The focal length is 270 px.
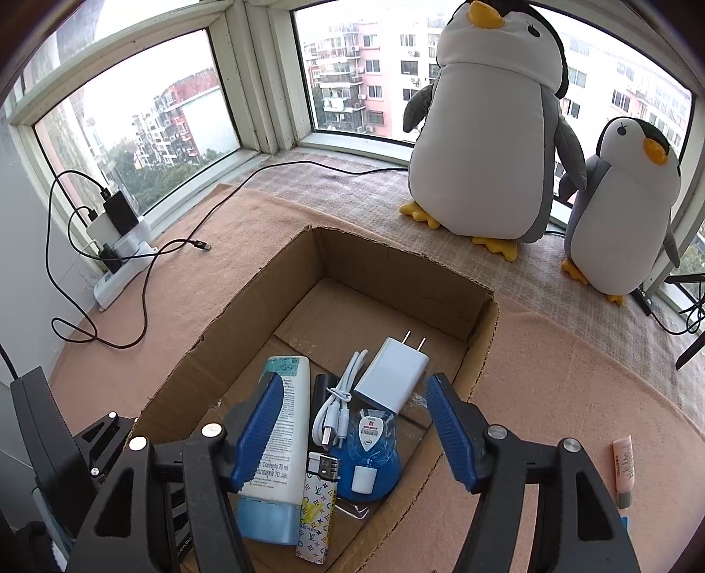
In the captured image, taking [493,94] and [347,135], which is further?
[347,135]

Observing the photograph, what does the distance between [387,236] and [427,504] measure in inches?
10.59

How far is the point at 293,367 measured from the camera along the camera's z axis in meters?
0.198

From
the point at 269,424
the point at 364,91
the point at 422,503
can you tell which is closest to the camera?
the point at 269,424

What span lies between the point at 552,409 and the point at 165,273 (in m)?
0.471

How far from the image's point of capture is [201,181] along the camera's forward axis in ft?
1.382

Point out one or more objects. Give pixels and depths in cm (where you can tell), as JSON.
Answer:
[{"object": "blue bottle", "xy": [370, 463], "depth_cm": 14.6}, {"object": "pink tube", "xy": [624, 463]}, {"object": "coiled white cable", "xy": [339, 406]}, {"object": "white charger", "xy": [392, 375], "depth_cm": 17.8}, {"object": "peach blanket", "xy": [551, 362], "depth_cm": 19.5}, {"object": "patterned lighter", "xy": [317, 516], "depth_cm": 13.2}]

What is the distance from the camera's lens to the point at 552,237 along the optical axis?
28.5cm

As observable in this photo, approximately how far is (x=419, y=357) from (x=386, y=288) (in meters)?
0.072

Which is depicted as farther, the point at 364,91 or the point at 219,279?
the point at 364,91

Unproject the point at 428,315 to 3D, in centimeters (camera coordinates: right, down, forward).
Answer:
(6.2, 0.8, 22.1)

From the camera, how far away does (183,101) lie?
0.318 meters

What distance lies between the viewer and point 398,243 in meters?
0.295

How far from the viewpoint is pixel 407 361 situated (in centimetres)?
18.2

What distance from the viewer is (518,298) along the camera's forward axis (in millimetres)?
240

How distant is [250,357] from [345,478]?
130 mm

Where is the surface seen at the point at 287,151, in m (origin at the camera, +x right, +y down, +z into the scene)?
(-0.137, -0.318, 0.482)

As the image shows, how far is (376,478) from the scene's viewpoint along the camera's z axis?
145mm
